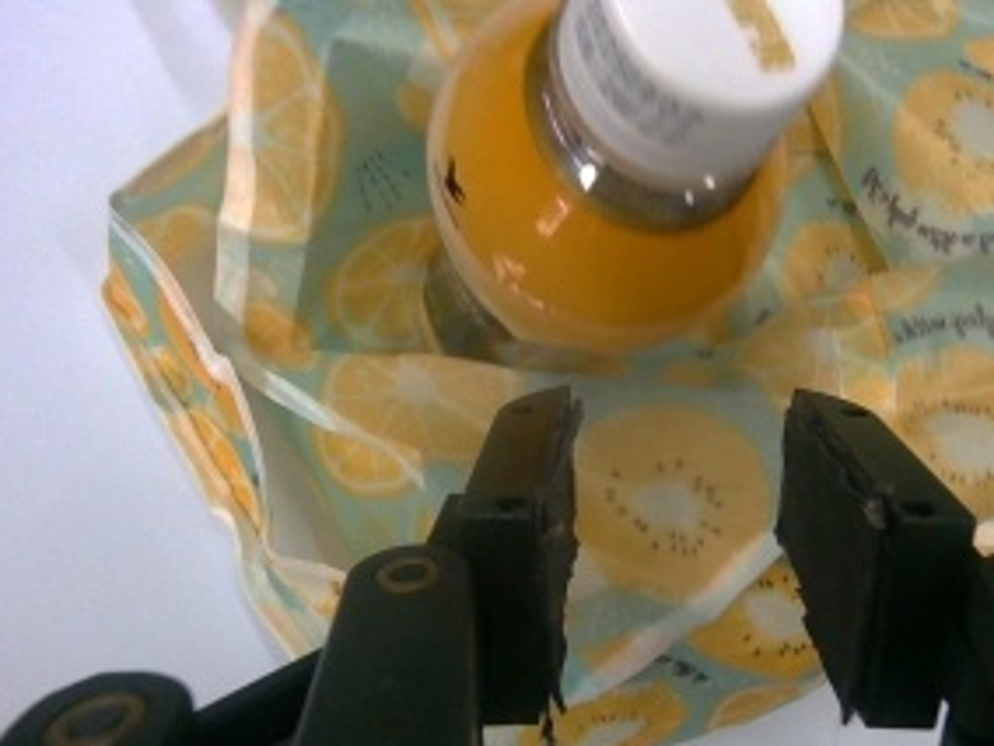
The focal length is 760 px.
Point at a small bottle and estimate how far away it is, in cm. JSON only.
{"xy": [617, 103], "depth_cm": 9.4}
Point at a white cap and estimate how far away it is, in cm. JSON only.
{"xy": [691, 75], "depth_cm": 8.7}
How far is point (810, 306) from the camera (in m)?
0.197
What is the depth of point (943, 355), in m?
0.191
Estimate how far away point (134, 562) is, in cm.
21.0
